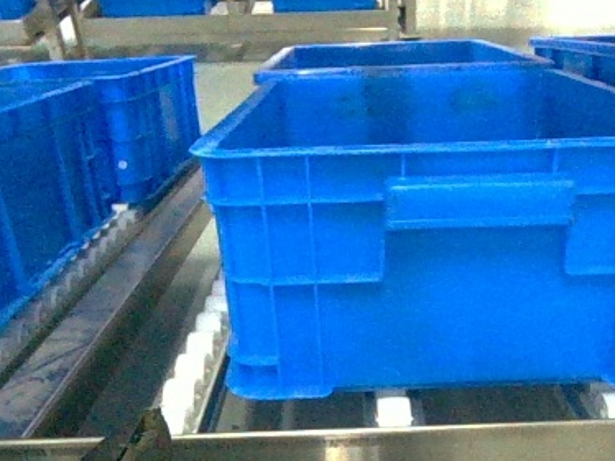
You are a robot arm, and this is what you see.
**Where's the blue crate at [434, 224] relative to the claw, left or right?**
Right.

**Distance from the jaw tips to the blue crate at [434, 224] along the approach axis (metres)? Round it.**
0.26 m.

